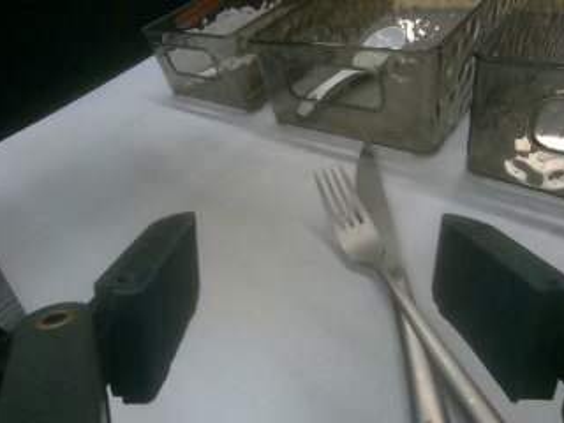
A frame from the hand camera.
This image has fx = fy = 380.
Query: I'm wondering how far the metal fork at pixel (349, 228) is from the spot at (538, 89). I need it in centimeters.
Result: 11.9 centimeters
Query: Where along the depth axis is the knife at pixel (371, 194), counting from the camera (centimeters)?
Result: 24.7 centimeters
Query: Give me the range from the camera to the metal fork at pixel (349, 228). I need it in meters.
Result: 0.237 meters
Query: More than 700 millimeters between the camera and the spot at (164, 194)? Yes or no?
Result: no
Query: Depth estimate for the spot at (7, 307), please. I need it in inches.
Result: 46.4 inches
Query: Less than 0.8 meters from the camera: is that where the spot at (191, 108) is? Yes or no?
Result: yes
